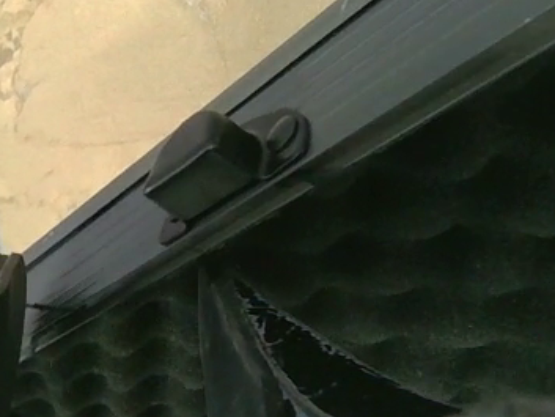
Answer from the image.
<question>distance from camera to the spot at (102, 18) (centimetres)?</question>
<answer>about 36.1 centimetres</answer>
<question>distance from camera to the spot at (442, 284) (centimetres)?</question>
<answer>about 14.0 centimetres</answer>
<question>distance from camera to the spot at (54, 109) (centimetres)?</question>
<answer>about 40.0 centimetres</answer>
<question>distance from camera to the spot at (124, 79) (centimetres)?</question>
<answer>about 36.2 centimetres</answer>
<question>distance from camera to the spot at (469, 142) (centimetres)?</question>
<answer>about 11.2 centimetres</answer>
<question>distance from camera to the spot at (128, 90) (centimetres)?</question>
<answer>about 36.3 centimetres</answer>
